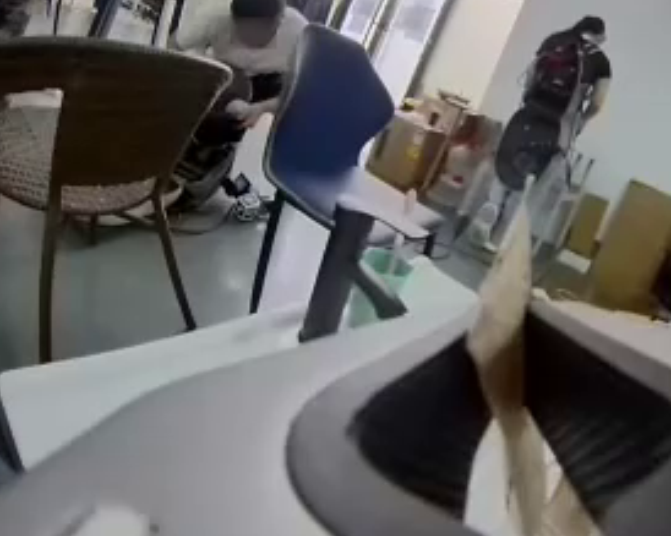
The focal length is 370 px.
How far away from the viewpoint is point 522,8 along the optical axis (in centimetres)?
228.7

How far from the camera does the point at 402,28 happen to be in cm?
347.2

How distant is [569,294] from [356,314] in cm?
218.2

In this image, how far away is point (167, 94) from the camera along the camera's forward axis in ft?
2.022

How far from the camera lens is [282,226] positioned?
192.0cm

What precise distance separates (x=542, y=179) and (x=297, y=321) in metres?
1.707

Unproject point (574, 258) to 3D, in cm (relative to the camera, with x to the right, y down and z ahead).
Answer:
(176.7, 3.1, 249.3)

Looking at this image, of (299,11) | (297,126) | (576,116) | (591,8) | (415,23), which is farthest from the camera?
(299,11)

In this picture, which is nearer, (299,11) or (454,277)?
(454,277)

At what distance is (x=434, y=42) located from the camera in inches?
124.37

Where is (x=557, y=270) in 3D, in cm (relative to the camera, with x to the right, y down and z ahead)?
(150.8, 10.4, 235.8)

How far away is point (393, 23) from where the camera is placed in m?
3.545

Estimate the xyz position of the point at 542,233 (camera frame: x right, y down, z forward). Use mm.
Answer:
(1383, -167, 2305)

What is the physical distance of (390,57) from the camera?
3647mm

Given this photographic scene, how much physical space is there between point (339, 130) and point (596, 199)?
2.254 meters

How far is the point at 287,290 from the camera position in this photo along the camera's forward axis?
155.7cm

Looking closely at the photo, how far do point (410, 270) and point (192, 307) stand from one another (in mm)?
964

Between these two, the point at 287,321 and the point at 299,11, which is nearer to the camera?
the point at 287,321

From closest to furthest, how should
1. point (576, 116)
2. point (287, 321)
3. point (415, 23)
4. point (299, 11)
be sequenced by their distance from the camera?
point (287, 321) → point (576, 116) → point (415, 23) → point (299, 11)

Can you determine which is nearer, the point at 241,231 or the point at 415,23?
the point at 241,231

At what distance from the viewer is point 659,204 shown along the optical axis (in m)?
1.936

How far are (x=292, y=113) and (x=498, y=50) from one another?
2797 mm

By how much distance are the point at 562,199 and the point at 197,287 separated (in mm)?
2032
